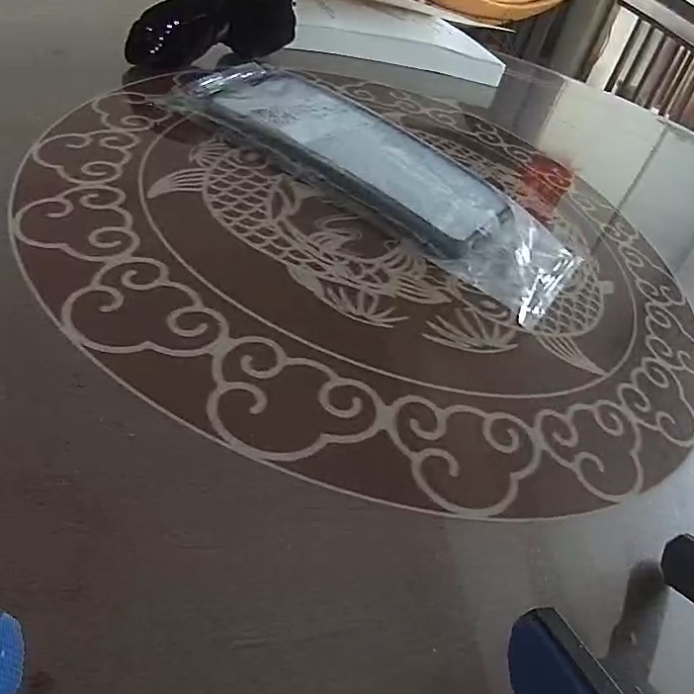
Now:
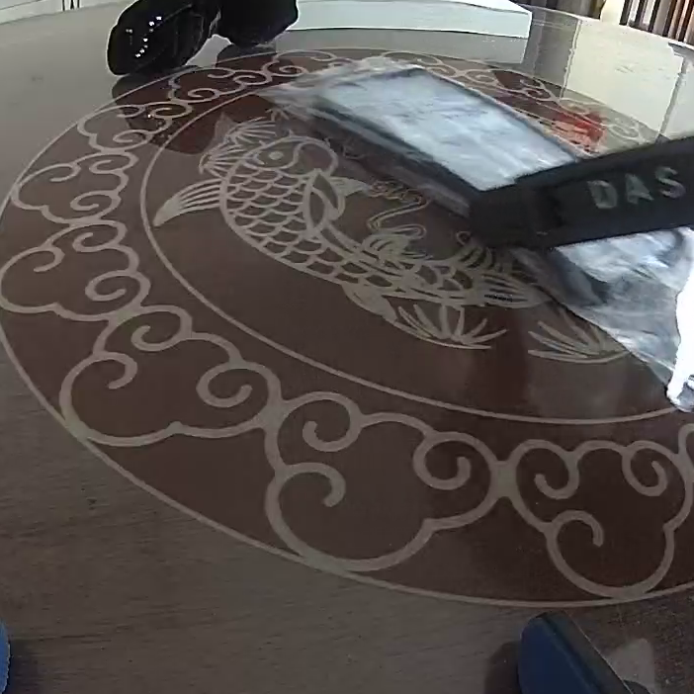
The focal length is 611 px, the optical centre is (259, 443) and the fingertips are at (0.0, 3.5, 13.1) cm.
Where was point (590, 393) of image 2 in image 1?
[466, 372]
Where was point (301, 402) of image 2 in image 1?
[242, 341]
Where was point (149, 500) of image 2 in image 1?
[121, 389]
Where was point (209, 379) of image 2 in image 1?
[176, 315]
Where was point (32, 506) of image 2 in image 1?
[30, 382]
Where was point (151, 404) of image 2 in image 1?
[131, 326]
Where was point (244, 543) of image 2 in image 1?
[187, 427]
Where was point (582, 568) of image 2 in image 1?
[437, 488]
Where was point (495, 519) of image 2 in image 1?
[375, 443]
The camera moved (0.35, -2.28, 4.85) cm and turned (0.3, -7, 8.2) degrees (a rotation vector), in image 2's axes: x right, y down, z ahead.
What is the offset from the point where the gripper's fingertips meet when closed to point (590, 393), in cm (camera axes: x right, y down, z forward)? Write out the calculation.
Match in image 1: (466, 372)
Lens distortion: large, but it has little effect on this depth
Without the rotation = (466, 372) rotated by (-0.3, 7, -8.2) degrees = (540, 336)
Parallax in y = 336 − 393 = -57 px
Pixels from centre = 336 − 443 = -107 px
Depth = (focal length × move down − pixels from centre × move ahead) ÷ parallax = (611 × (-2.28) − (-107) × 4.85) ÷ (-57) = (-1393.08 − (-518.95)) ÷ (-57) = -874.13 ÷ (-57) = 15.3 cm
Right of the camera ≈ 9.3 cm
Down from the camera ≈ -1.4 cm
Offset = (right, down, depth) − fingertips = (9.3, -1.4, 15.3) − (0.0, 3.5, 13.1) = (9.3, -4.9, 2.2) cm
Between the fingers? no
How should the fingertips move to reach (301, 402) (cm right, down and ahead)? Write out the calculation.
Match in image 1: (242, 341)
Lens distortion: small
Without the rotation = (242, 341) rotated by (-0.3, 7, -8.2) degrees = (302, 342)
Parallax in y = 342 − 402 = -60 px
Pixels from centre = 342 − 443 = -101 px
Depth = (focal length × move down − pixels from centre × move ahead) ÷ parallax = (611 × (-2.28) − (-101) × 4.85) ÷ (-60) = (-1393.08 − (-489.85)) ÷ (-60) = -903.23 ÷ (-60) = 15.1 cm
Right of the camera = (x − centre x) × depth ÷ focal length = (301 − 259) × 15.1 ÷ 611 = 1.0 cm
Down from the camera = (y − centre y) × depth ÷ focal length = (402 − 443) × 15.1 ÷ 611 = -1.0 cm
Offset = (right, down, depth) − fingertips = (1.0, -1.0, 15.1) − (0.0, 3.5, 13.1) = (1.0, -4.5, 2.0) cm
Between the fingers? no
